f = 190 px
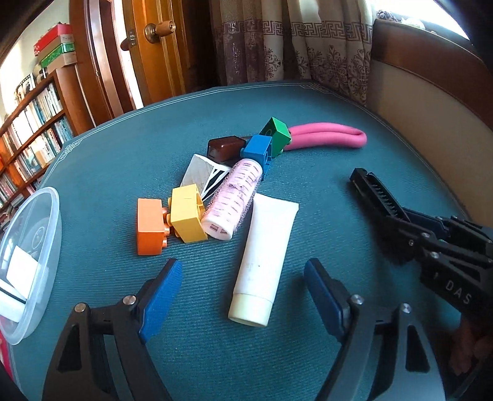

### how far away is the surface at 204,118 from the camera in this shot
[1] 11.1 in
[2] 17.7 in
[1] 11.1 in

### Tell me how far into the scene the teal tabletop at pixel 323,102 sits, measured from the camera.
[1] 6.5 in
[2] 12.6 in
[2] 12.6 in

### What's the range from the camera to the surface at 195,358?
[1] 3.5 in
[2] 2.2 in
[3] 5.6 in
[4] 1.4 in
[1] 3.5 in

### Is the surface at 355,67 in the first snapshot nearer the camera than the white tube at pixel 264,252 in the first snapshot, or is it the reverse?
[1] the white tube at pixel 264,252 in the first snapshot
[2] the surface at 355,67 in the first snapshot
[1] the white tube at pixel 264,252 in the first snapshot

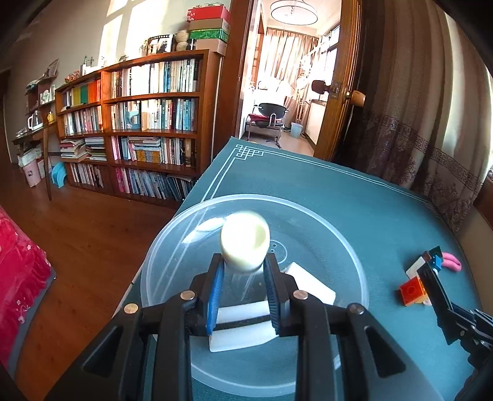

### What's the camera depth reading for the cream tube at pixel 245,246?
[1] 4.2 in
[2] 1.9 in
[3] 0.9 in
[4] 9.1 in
[1] 4.2 in

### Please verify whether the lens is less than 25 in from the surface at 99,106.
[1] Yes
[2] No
[2] No

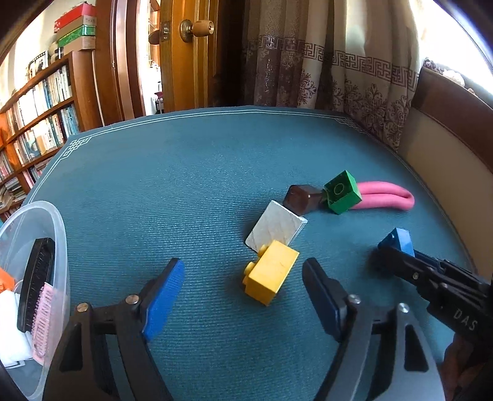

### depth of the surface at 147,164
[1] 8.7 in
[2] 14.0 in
[1] 8.7 in

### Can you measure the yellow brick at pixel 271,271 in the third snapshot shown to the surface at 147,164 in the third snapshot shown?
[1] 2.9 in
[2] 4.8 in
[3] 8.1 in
[3] 8.1 in

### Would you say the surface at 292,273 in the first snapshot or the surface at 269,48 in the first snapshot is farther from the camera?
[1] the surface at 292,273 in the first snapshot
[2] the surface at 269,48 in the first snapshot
[2] the surface at 269,48 in the first snapshot

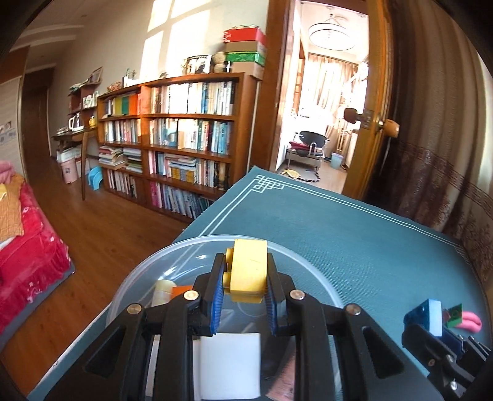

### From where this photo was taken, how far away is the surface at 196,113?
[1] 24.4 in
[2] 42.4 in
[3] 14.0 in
[2] 42.4 in

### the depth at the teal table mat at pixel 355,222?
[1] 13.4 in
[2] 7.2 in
[1] 13.4 in

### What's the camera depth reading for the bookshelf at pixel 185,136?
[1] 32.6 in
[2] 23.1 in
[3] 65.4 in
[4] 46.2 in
[4] 46.2 in

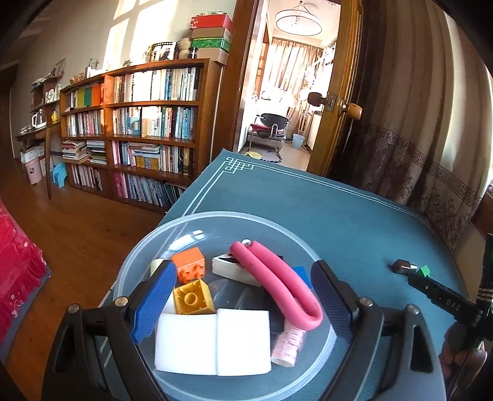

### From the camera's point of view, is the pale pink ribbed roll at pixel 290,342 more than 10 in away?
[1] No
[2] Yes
[1] No

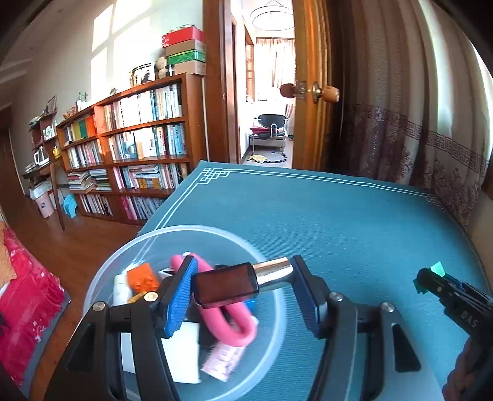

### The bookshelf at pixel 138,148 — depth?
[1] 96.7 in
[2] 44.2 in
[2] 44.2 in

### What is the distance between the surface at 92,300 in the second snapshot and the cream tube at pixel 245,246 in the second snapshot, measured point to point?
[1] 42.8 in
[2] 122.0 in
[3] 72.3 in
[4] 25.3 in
[1] 42.8 in

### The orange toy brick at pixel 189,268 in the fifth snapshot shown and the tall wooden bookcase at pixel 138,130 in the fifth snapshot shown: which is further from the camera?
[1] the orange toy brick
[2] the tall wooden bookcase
[2] the tall wooden bookcase

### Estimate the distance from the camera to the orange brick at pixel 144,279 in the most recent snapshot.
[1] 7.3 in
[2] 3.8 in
[1] 7.3 in

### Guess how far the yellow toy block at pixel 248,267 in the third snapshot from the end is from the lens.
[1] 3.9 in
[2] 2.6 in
[1] 3.9 in

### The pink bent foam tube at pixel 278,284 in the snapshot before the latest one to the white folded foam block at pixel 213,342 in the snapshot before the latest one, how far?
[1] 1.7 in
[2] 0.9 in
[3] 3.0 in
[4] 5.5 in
[3] 3.0 in

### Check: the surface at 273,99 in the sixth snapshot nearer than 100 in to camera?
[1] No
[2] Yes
[1] No

